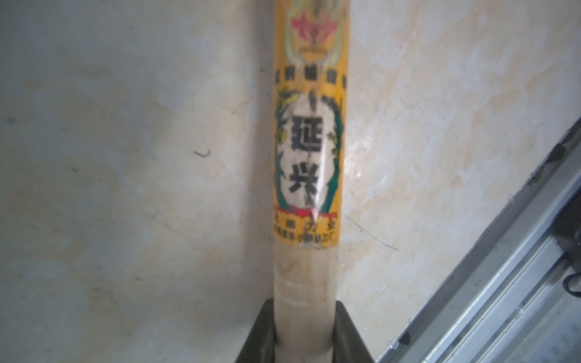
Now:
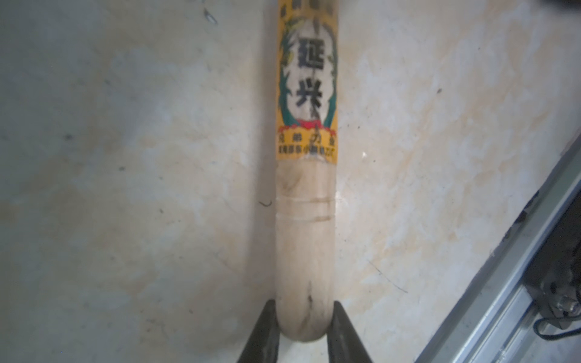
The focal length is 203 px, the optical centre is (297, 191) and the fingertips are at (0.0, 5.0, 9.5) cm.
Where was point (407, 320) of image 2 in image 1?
[399, 279]
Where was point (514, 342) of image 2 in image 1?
[536, 299]
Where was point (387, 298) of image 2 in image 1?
[372, 257]
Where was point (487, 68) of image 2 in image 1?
out of view
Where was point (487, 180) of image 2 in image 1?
[506, 105]
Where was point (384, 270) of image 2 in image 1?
[366, 226]
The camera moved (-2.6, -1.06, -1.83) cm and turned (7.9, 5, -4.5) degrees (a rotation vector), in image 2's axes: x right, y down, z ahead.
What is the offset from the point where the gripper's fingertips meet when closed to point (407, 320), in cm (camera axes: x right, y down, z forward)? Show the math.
In image 1: (399, 279)
Lens distortion: small
Corrected for the turn = (399, 279) rotated by (-7.9, -5, 4.5) degrees = (376, 318)
Shift in x = 376 - 407 = -31 px
Pixels from centre = 376 - 297 = 79 px
Depth = (focal length × move right - pixels from centre × move ahead) / shift = (203 × (-2.6) - 79 × (-1.83)) / (-31) = (-527.8 - (-144.57)) / (-31) = -383.23 / (-31) = 12.4 cm
Right of the camera ≈ 6.7 cm
Down from the camera ≈ 7.3 cm
From the fingertips = (right, down, depth) - fingertips = (6.7, 7.3, 12.4) - (0.0, 5.0, 9.5) = (6.7, 2.3, 2.9) cm
Between the fingers? no
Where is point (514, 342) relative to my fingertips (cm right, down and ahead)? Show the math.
In image 1: (536, 299)
Lens distortion: small
Corrected for the turn = (536, 299) rotated by (-7.9, -5, 4.5) degrees = (506, 344)
Shift in x = 506 - 514 = -8 px, too small to triangulate
Estimated depth ≈ 16.3 cm
Right of the camera ≈ 17.6 cm
Down from the camera ≈ 11.4 cm
From the fingertips = (right, down, depth) - fingertips = (17.6, 11.4, 16.3) - (0.0, 5.0, 9.5) = (17.6, 6.4, 6.8) cm
Between the fingers? no
